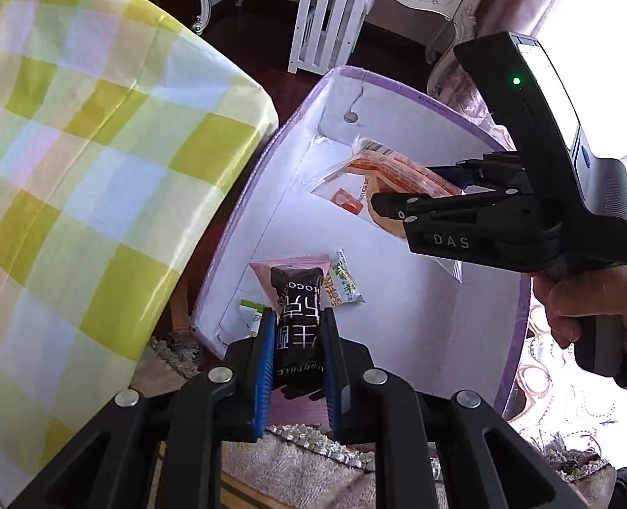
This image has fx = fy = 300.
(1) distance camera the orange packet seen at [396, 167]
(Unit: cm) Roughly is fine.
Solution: 21 cm.
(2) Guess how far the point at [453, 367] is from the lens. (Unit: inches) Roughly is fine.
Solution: 11 in.
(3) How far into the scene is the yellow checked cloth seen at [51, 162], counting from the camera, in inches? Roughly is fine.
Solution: 6 in.
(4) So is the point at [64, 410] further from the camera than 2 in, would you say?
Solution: Yes.
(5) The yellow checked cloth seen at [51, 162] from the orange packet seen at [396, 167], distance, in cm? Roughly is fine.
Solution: 26 cm.
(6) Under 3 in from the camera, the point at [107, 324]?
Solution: No.
